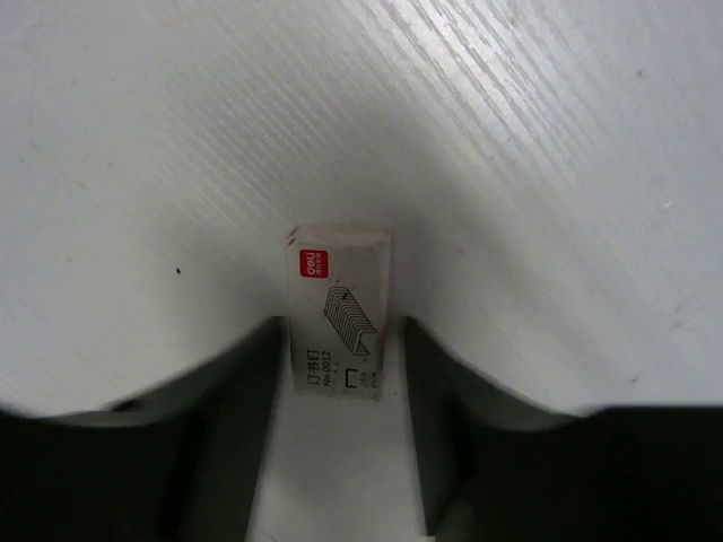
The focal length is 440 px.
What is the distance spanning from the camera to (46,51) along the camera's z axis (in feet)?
0.422

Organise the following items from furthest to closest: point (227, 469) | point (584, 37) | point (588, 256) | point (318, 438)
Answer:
1. point (318, 438)
2. point (588, 256)
3. point (584, 37)
4. point (227, 469)

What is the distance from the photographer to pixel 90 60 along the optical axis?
12.8 centimetres

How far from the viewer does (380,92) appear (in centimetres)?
12.5

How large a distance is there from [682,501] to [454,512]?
49mm

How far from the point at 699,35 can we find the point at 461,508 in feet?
0.426

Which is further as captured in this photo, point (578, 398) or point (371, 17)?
point (578, 398)

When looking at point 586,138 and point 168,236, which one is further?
point 168,236

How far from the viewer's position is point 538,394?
0.155m

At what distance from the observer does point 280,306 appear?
5.95 inches

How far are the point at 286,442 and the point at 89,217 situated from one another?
0.352 feet

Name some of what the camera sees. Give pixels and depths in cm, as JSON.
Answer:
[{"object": "small white block", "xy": [337, 311], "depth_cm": 13.2}]

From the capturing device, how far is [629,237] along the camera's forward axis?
0.133 meters

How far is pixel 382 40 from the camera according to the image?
12.0 cm

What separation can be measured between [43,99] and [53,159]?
0.058 feet

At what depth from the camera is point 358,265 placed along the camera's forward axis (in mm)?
126

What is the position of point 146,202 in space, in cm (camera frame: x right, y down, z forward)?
(-7.0, -2.4, 14.2)

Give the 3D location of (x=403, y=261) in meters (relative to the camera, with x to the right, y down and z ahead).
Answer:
(0.013, -0.005, 0.141)
